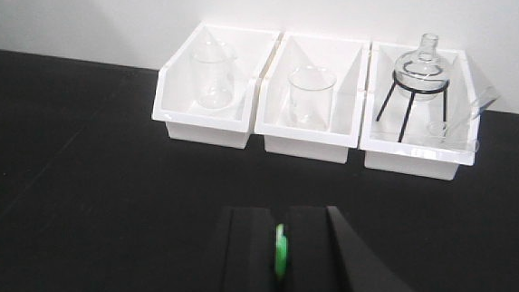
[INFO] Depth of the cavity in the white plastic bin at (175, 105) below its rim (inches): 4.3in
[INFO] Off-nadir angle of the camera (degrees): 51°
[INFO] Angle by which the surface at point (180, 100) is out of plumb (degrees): 0°
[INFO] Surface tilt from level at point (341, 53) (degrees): 80°
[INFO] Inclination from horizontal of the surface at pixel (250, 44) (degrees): 68°
